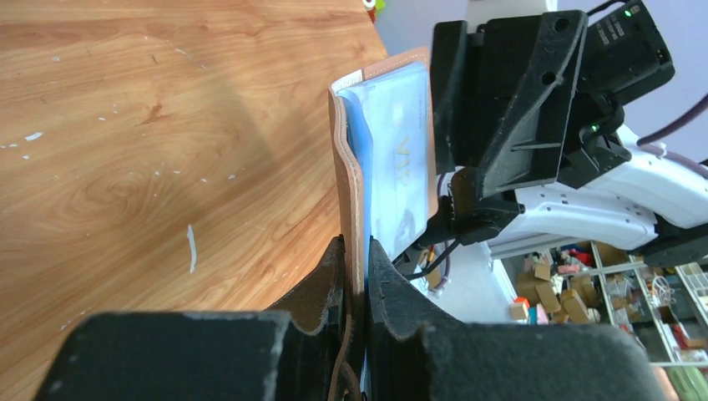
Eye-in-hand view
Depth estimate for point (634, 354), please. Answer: about 34 millimeters
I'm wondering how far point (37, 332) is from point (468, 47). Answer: about 295 millimeters
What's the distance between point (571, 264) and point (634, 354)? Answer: about 5255 millimeters
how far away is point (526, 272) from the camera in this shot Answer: about 4205 millimeters
